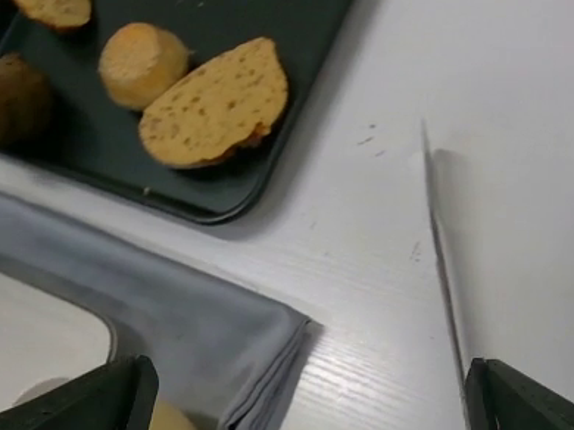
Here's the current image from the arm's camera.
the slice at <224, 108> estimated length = 10.9 cm.
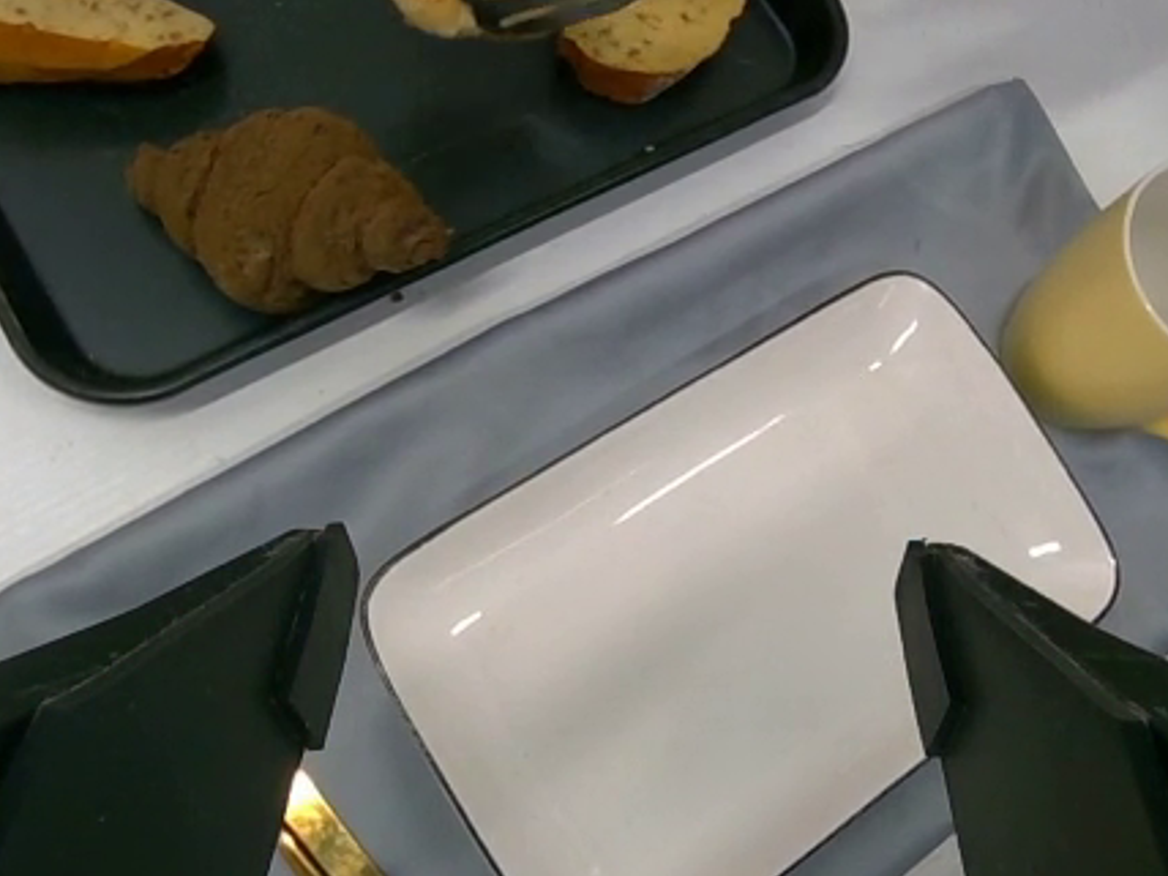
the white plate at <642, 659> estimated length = 24.9 cm.
